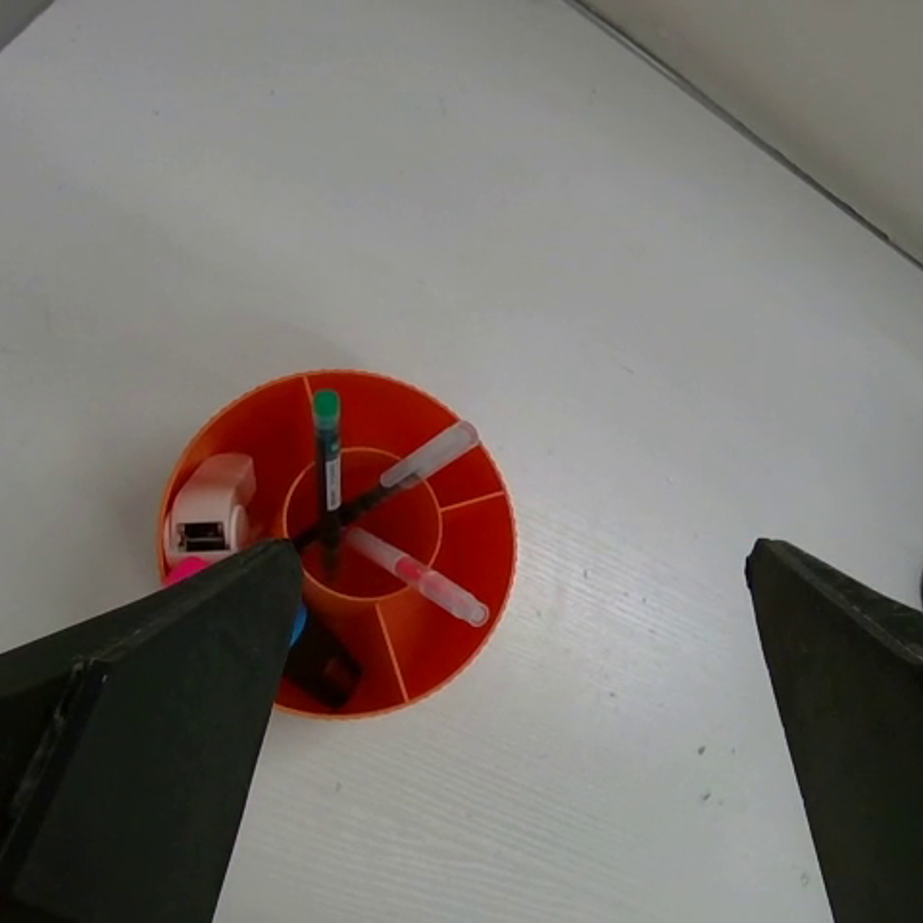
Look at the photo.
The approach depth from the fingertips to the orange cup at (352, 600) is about 6.1 centimeters.
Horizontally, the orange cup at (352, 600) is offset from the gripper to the left.
